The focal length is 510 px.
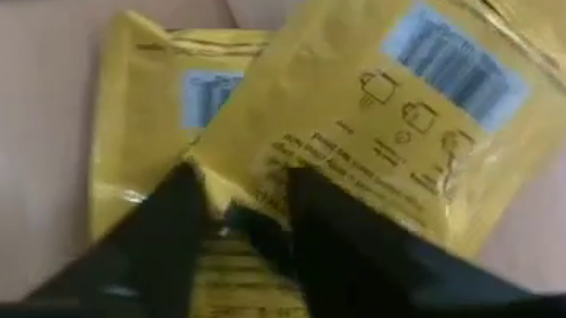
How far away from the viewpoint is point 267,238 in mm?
91

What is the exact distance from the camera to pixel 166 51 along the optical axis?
89 mm

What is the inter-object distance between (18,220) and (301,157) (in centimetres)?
5.4

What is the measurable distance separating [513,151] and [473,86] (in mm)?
16

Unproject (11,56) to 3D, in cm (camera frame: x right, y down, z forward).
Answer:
(-5.1, -1.9, 9.0)

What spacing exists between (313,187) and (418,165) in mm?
19

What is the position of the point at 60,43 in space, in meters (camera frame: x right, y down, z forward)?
(-0.042, -0.022, 0.091)

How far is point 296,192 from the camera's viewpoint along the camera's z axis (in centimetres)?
9.6

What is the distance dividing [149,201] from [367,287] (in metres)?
0.036

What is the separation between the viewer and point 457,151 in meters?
0.097

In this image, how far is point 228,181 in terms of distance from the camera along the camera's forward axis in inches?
3.56

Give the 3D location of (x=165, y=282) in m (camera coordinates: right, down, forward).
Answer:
(-0.016, 0.016, 0.068)

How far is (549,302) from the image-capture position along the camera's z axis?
0.045 metres

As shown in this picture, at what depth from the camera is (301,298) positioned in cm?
9.4

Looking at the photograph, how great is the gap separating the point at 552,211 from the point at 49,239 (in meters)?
0.109

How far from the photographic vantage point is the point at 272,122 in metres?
0.091

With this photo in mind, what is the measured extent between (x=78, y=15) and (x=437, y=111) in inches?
2.68

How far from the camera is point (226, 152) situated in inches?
3.55
